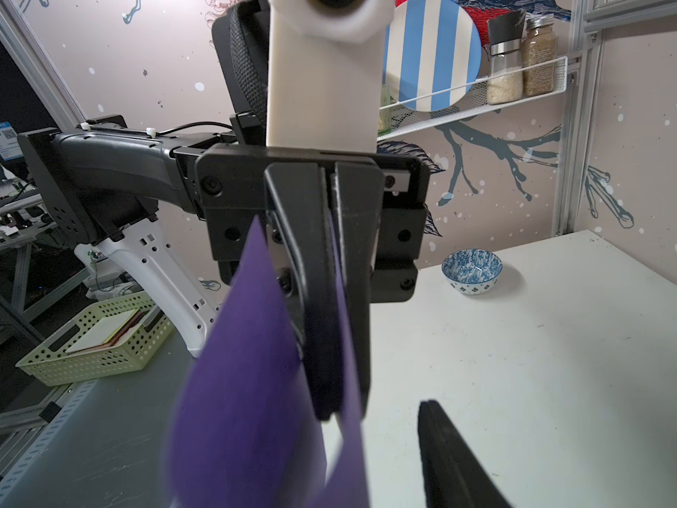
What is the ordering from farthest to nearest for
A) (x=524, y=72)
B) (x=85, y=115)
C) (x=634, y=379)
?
(x=85, y=115)
(x=524, y=72)
(x=634, y=379)

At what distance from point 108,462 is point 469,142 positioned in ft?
2.975

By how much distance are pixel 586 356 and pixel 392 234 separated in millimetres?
474

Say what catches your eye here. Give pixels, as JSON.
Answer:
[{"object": "curled purple paper sheet", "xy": [239, 395]}]

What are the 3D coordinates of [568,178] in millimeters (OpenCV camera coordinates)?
(562, -171, 648)

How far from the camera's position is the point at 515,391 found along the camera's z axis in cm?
40.5

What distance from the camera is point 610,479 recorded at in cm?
29.8

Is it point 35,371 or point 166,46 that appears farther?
point 35,371

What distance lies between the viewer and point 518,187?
68.0 centimetres

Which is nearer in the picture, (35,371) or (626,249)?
(626,249)

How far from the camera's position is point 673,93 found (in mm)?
416

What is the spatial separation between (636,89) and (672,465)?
55.9cm

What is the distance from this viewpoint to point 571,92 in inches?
22.45

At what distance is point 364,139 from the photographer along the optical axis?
0.427 ft

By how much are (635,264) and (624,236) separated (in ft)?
0.223

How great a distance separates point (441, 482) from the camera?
70 millimetres

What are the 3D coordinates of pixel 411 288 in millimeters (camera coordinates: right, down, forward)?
(40, 17, 150)

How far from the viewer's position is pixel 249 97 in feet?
0.642
